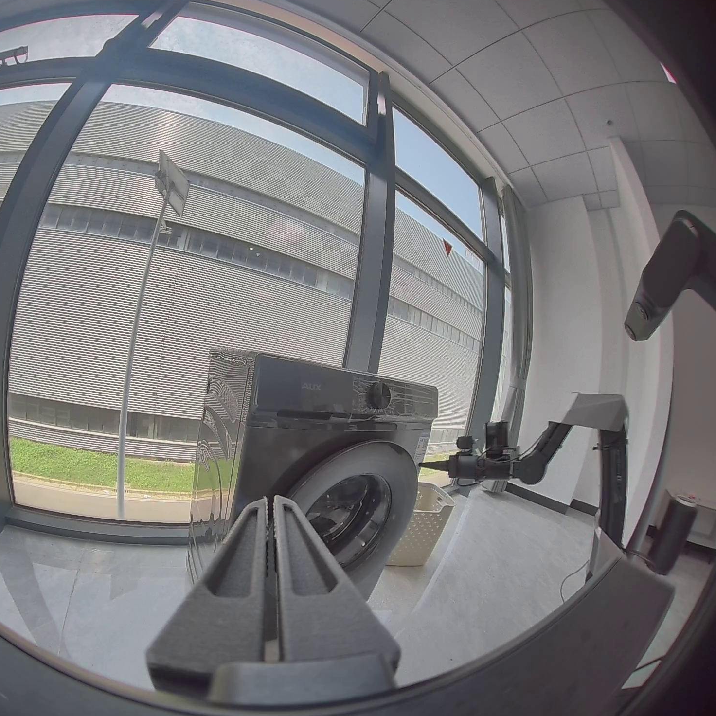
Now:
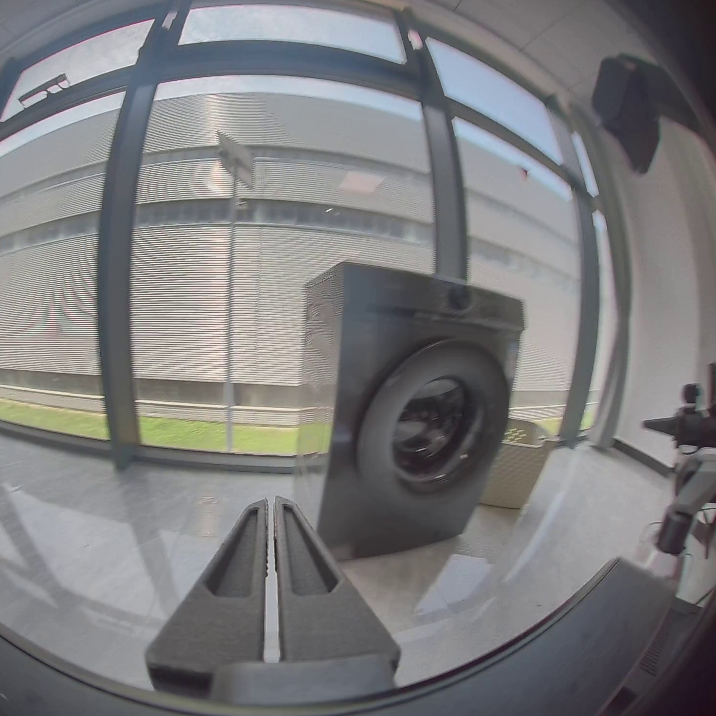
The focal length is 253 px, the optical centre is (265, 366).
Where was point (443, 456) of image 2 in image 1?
[344, 540]
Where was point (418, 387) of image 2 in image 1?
[326, 488]
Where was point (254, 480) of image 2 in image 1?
[145, 553]
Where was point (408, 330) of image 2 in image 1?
[321, 433]
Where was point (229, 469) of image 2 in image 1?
[117, 540]
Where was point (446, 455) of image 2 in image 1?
[346, 539]
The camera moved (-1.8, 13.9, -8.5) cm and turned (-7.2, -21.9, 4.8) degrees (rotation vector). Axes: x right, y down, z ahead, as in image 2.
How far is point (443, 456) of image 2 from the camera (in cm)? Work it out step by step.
Same point in image 1: (344, 540)
Lens distortion: too large to triangulate
Depth by eye ≈ 63.7 cm
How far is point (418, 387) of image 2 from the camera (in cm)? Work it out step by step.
Same point in image 1: (326, 488)
Lens distortion: too large to triangulate
Depth by eye ≈ 54.7 cm
